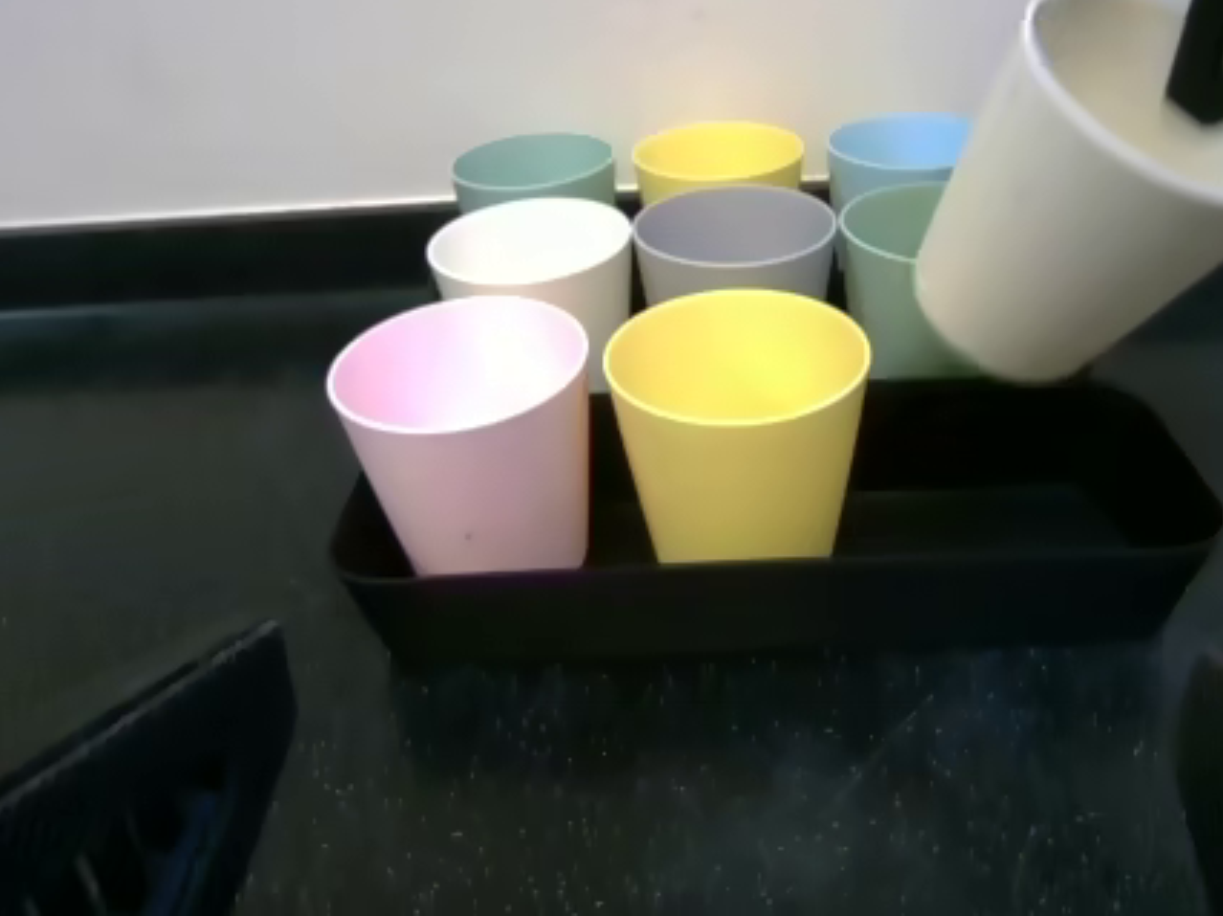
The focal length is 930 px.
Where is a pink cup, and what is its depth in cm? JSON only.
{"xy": [469, 429], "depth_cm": 24.9}
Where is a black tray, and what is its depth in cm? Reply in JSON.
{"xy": [1046, 564], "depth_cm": 26.2}
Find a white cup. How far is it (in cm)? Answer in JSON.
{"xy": [1092, 193], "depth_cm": 20.4}
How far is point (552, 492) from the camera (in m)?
0.276
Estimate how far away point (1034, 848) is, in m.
0.231
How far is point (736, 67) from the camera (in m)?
0.467
